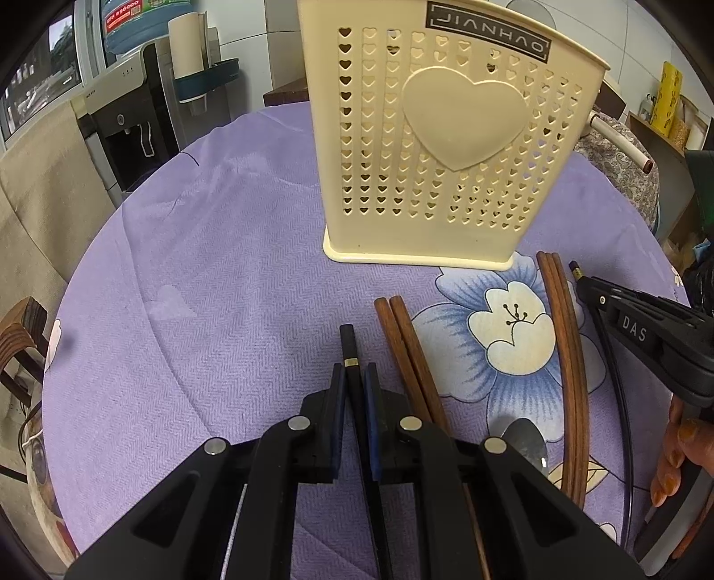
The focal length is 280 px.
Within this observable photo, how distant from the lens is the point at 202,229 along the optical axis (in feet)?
0.623

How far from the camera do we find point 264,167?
0.237 m

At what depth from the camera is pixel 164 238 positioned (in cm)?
18.6

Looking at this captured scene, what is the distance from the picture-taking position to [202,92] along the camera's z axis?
40.7 cm

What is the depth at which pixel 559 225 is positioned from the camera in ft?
0.651

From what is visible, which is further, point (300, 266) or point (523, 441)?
point (300, 266)

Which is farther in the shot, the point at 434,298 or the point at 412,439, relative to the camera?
the point at 434,298

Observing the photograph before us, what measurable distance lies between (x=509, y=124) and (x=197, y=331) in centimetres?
19.4

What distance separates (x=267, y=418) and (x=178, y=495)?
72 mm

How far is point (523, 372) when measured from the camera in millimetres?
127

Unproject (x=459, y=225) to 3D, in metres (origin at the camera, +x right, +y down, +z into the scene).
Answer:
(0.059, -0.042, 0.144)

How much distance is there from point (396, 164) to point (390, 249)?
0.191 feet

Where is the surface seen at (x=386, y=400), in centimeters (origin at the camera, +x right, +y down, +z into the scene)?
(1.0, 3.4, 8.9)

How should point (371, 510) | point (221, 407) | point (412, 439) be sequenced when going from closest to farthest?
point (412, 439) < point (371, 510) < point (221, 407)

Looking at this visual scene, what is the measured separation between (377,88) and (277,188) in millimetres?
156

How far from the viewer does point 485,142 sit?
97 millimetres

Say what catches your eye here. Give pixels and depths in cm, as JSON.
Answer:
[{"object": "holder", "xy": [446, 147], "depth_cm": 10.3}]

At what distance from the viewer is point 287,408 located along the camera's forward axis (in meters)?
0.119
